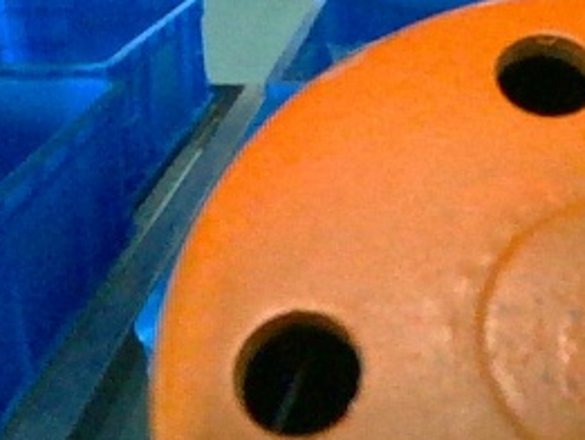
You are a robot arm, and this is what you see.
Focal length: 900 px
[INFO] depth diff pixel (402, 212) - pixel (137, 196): -95cm
